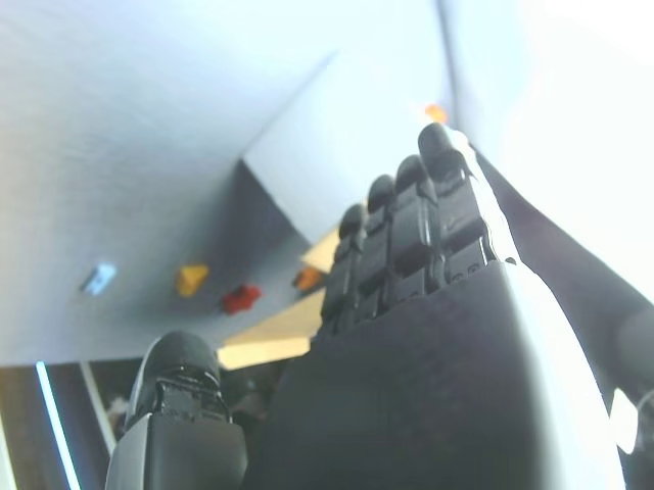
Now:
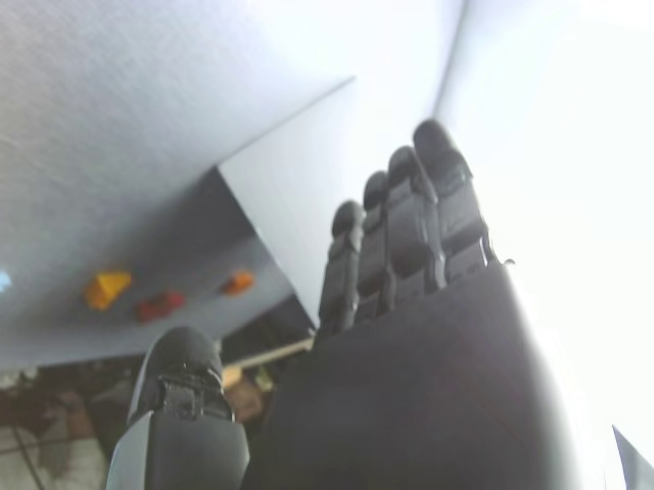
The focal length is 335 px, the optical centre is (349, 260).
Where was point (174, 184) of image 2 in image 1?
[213, 178]
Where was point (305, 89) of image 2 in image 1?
[295, 71]
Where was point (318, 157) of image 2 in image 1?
[316, 126]
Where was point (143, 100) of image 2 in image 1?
[164, 108]
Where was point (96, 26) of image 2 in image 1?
[113, 57]
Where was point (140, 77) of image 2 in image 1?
[156, 89]
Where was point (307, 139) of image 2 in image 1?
[306, 113]
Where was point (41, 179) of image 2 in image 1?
[113, 184]
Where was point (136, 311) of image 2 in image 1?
[224, 303]
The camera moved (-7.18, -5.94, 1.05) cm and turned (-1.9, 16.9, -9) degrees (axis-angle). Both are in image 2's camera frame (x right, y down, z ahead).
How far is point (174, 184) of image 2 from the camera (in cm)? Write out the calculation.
Match in image 1: (213, 178)
Lens distortion: small
With the camera's turn undone = (213, 178) rotated by (1.9, -16.9, 9) degrees = (96, 117)
Disparity in x = 96 - 174 = -78 px
Pixels from centre = 96 - 349 = -253 px
Depth = (focal length * move right - pixels from centre * move ahead) / disparity = (335 * (-7.18) - (-253) * 1.05) / (-78) = (-2405.3 - (-265.65)) / (-78) = -2139.65 / (-78) = 27.4 cm
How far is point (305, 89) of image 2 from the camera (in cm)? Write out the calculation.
Match in image 1: (295, 71)
Lens distortion: small
With the camera's turn undone = (295, 71) rotated by (1.9, -16.9, 9) degrees = (219, 24)
Disparity in x = 219 - 305 = -86 px
Pixels from centre = 219 - 349 = -130 px
Depth = (focal length * move right - pixels from centre * move ahead) / disparity = (335 * (-7.18) - (-130) * 1.05) / (-86) = (-2405.3 - (-136.5)) / (-86) = -2268.8 / (-86) = 26.4 cm
